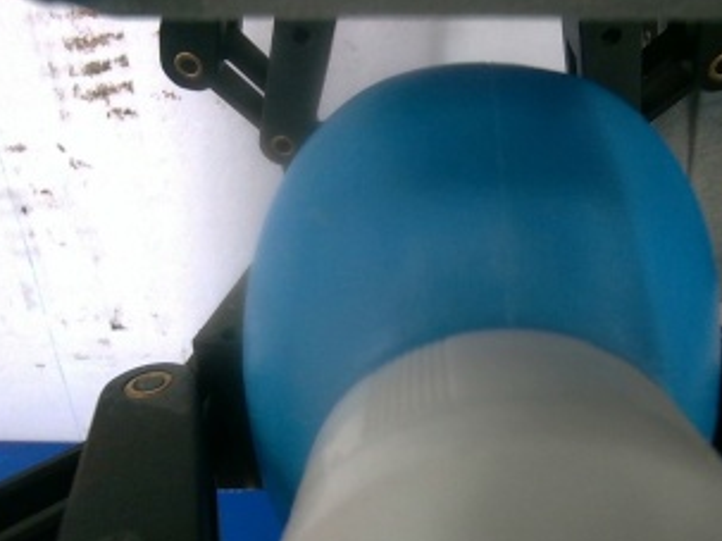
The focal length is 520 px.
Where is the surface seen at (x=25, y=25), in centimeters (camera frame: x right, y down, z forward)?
(-15.5, -11.4, 24.7)

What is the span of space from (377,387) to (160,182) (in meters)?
0.232

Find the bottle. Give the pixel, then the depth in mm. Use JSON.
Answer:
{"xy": [482, 234], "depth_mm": 72}

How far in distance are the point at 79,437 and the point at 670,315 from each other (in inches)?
13.71

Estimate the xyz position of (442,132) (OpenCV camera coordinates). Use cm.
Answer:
(1.3, -2.1, 7.9)

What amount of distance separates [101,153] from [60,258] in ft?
0.212

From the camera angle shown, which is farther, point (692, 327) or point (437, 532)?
point (692, 327)

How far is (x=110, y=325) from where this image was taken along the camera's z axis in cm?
29.7

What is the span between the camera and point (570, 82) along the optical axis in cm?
8.4

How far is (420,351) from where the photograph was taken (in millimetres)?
70

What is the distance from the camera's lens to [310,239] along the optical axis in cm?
8.2

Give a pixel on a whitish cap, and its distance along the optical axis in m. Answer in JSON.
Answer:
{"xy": [530, 461], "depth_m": 0.050}

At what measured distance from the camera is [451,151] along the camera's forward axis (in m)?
0.077

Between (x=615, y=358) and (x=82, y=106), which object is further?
(x=82, y=106)

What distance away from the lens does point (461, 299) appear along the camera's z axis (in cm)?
7.1

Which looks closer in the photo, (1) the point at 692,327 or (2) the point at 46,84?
(1) the point at 692,327

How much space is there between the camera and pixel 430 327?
0.235 feet

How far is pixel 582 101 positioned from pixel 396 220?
37 mm

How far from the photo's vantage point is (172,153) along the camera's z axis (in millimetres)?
261
